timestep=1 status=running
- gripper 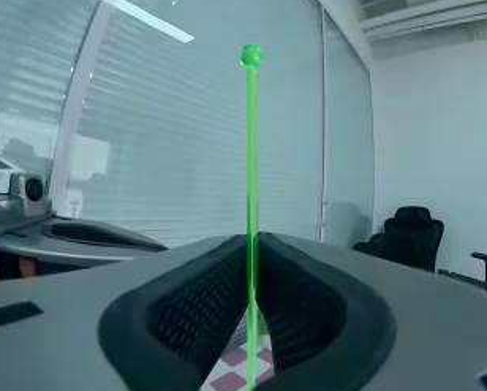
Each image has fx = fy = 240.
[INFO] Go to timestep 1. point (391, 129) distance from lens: 79.4 in
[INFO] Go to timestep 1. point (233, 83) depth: 27.0 in
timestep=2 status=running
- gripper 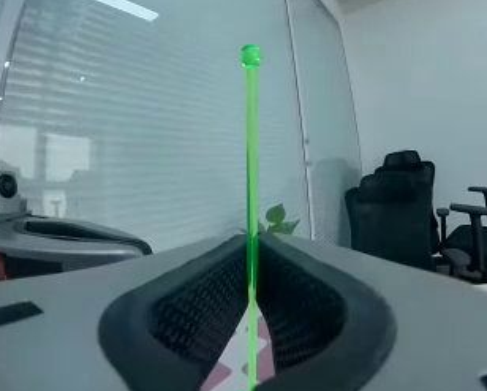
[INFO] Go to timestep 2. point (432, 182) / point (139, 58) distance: 84.3 in
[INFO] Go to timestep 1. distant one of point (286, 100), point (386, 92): point (386, 92)
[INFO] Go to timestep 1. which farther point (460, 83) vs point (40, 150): point (460, 83)
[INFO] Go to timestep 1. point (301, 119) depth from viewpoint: 39.2 in
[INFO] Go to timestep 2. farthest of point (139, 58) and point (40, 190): point (139, 58)
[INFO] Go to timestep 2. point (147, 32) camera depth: 18.9 in
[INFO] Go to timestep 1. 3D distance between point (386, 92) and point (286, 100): 70.2 in
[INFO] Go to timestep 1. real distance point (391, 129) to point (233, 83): 78.6 in
